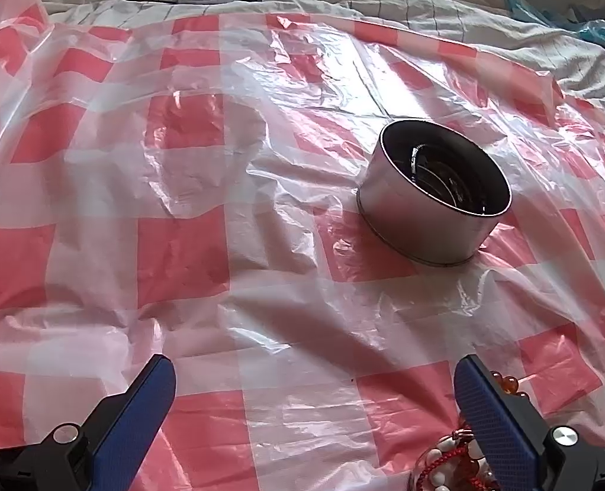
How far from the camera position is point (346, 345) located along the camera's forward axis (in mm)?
179

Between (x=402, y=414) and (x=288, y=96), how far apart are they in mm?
263

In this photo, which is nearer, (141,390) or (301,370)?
(141,390)

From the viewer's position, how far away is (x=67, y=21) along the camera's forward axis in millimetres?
371

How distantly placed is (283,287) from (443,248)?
0.102m

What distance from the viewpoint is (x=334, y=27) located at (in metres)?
0.404

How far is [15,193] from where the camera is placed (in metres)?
0.190

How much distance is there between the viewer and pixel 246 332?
0.178 meters

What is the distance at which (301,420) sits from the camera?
154 millimetres

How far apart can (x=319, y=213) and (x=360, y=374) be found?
0.333 ft

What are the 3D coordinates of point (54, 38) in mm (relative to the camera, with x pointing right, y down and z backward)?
(-277, -233, -286)

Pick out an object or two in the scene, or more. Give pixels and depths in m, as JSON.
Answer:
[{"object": "round metal tin", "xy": [434, 205], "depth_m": 0.194}]

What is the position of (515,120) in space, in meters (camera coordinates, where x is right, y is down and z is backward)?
(0.269, -0.162, -0.387)

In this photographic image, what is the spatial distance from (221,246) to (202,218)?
0.074 ft

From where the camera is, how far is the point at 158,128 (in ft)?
0.780

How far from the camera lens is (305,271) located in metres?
0.198

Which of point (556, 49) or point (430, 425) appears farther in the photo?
point (556, 49)

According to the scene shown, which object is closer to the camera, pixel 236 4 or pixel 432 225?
pixel 432 225
